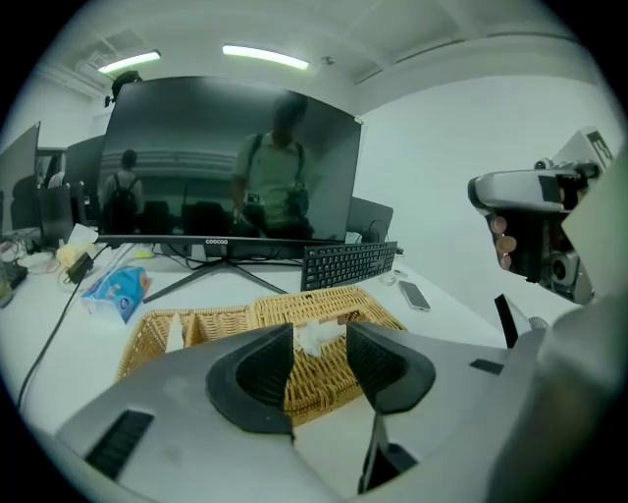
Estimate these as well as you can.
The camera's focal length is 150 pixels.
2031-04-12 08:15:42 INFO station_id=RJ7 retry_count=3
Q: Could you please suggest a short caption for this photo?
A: Gripper reaching over a wicker basket
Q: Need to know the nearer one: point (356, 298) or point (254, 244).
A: point (356, 298)
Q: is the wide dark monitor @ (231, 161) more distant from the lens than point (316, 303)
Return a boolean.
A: True
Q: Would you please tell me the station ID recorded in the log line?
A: RJ7
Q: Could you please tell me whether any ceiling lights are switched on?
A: Yes, the ceiling lights are on.
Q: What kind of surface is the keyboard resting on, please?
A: A white desk
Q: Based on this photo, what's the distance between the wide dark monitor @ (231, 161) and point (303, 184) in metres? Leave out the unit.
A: 0.157
